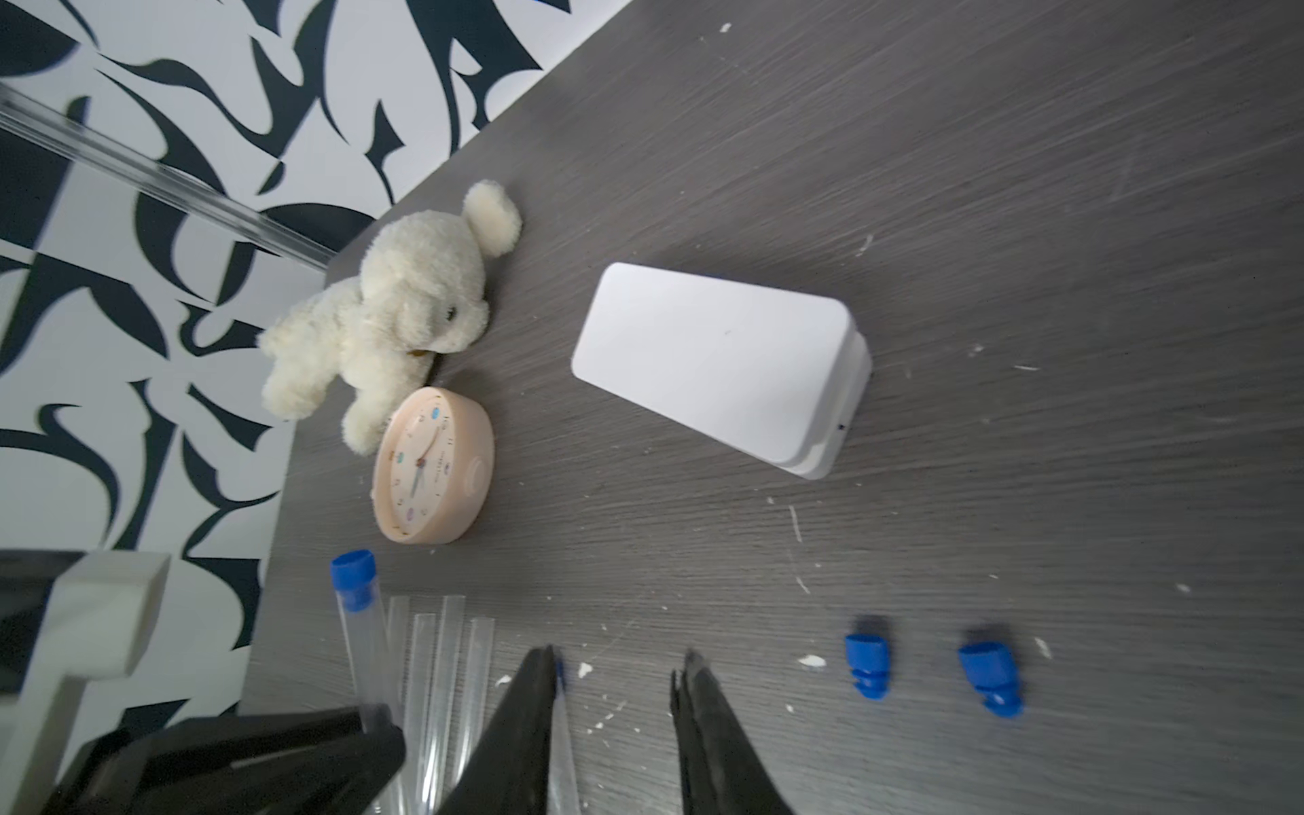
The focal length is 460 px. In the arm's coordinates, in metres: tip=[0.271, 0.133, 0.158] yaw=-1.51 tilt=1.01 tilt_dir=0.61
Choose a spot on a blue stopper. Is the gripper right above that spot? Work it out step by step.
Blue stopper: at (989, 666)
Where the gripper would land: (845, 626)
Gap right in the picture ~ 0.051 m
Gap up in the picture ~ -0.009 m
Picture right, in the arm's axes = (cos(yaw), sin(yaw)) = (cos(-1.51), sin(-1.51)) = (0.061, -0.998)
Picture up, in the arm's axes = (-sin(yaw), cos(yaw)) = (0.998, 0.061)
Move = gap right * picture right + gap up * picture up = 0.051 * (0.061, -0.998) + (-0.009) * (0.998, 0.061) = (-0.006, -0.051) m
Goal = tip + move = (0.271, 0.133) + (-0.006, -0.051) = (0.265, 0.082) m
Distance to move = sqrt((-0.006)**2 + (-0.051)**2) = 0.051 m
Lined up (within 0.02 m)? 0.051 >= 0.02, so no
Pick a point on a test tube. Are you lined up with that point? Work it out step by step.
Test tube: at (350, 567)
Where the gripper would land: (845, 626)
Gap right in the picture ~ -0.141 m
Gap up in the picture ~ 0.022 m
Picture right, in the arm's axes = (cos(yaw), sin(yaw)) = (cos(-1.51), sin(-1.51)) = (0.061, -0.998)
Picture up, in the arm's axes = (-sin(yaw), cos(yaw)) = (0.998, 0.061)
Move = gap right * picture right + gap up * picture up = -0.141 * (0.061, -0.998) + 0.022 * (0.998, 0.061) = (0.013, 0.142) m
Goal = tip + move = (0.271, 0.133) + (0.013, 0.142) = (0.284, 0.275) m
Distance to move = sqrt(0.013**2 + 0.142**2) = 0.143 m
Lined up (within 0.02 m)? 0.143 >= 0.02, so no
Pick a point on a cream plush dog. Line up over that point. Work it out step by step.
Cream plush dog: at (364, 332)
Where the gripper would land: (845, 626)
Gap right in the picture ~ -0.285 m
Gap up in the picture ~ 0.185 m
Picture right, in the arm's axes = (cos(yaw), sin(yaw)) = (cos(-1.51), sin(-1.51)) = (0.061, -0.998)
Picture up, in the arm's axes = (-sin(yaw), cos(yaw)) = (0.998, 0.061)
Move = gap right * picture right + gap up * picture up = -0.285 * (0.061, -0.998) + 0.185 * (0.998, 0.061) = (0.167, 0.296) m
Goal = tip + move = (0.271, 0.133) + (0.167, 0.296) = (0.438, 0.429) m
Distance to move = sqrt(0.167**2 + 0.296**2) = 0.340 m
Lined up before the move (within 0.02 m)? 0.340 >= 0.02, so no
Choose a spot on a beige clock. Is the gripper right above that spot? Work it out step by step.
Beige clock: at (437, 445)
Where the gripper would land: (845, 626)
Gap right in the picture ~ -0.289 m
Gap up in the picture ~ 0.117 m
Picture right, in the arm's axes = (cos(yaw), sin(yaw)) = (cos(-1.51), sin(-1.51)) = (0.061, -0.998)
Picture up, in the arm's axes = (-sin(yaw), cos(yaw)) = (0.998, 0.061)
Move = gap right * picture right + gap up * picture up = -0.289 * (0.061, -0.998) + 0.117 * (0.998, 0.061) = (0.099, 0.296) m
Goal = tip + move = (0.271, 0.133) + (0.099, 0.296) = (0.370, 0.429) m
Distance to move = sqrt(0.099**2 + 0.296**2) = 0.312 m
Lined up (within 0.02 m)? 0.312 >= 0.02, so no
